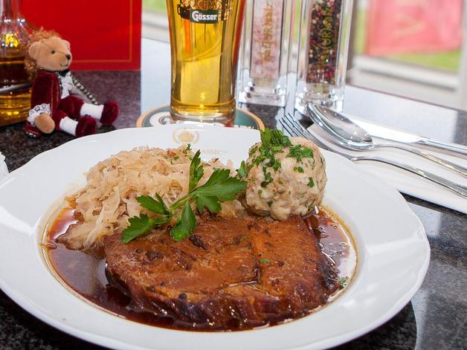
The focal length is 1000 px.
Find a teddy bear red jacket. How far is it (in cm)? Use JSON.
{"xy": [46, 91], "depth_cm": 81.3}
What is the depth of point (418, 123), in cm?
90.9
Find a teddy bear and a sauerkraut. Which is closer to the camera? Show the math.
Teddy bear: at (60, 91), depth ≈ 82.5 cm
Sauerkraut: at (130, 185), depth ≈ 67.4 cm
Compare the depths: 67.4 < 82.5
Closer to the camera: sauerkraut
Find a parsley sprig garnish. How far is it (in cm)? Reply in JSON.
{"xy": [195, 194], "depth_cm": 64.7}
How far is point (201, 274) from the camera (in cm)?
58.5
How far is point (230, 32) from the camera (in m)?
0.811
